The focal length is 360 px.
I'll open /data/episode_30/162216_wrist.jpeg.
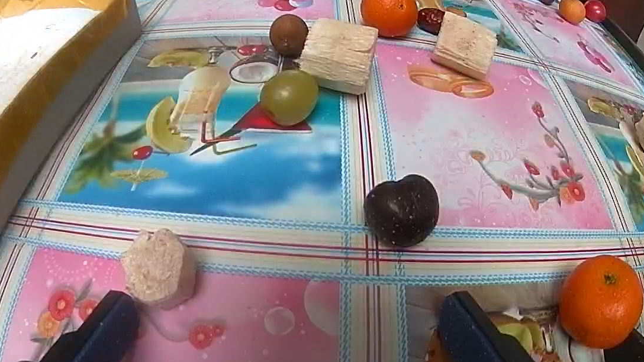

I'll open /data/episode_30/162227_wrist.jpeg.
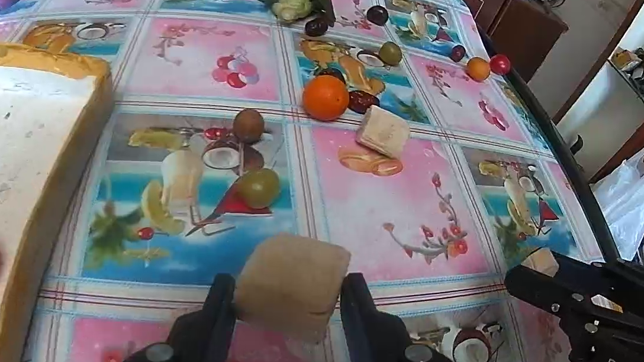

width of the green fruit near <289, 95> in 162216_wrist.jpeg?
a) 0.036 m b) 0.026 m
b
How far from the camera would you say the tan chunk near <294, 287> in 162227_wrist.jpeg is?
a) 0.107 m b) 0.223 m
a
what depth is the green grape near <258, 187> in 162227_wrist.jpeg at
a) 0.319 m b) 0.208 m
b
